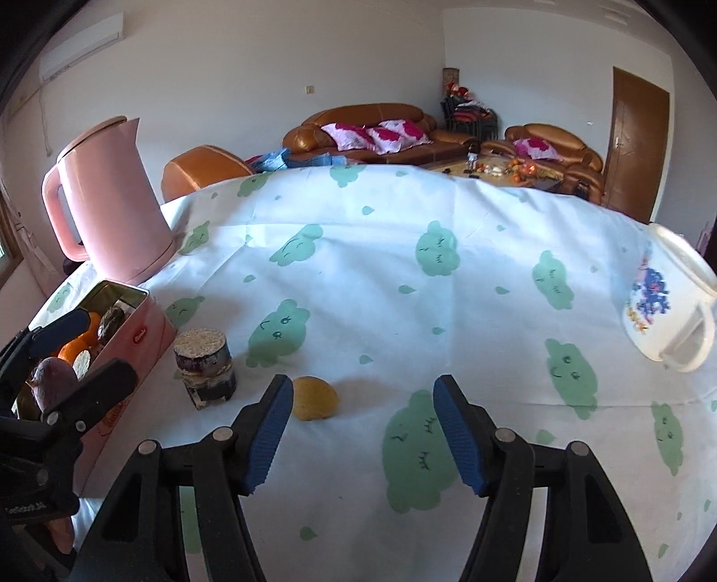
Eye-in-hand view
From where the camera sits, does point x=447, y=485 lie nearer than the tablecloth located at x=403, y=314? yes
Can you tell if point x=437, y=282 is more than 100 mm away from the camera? yes
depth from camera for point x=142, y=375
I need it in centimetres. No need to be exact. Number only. 17
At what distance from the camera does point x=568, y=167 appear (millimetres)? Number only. 2096
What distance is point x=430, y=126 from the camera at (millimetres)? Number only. 2855
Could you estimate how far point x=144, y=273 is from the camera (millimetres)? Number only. 284
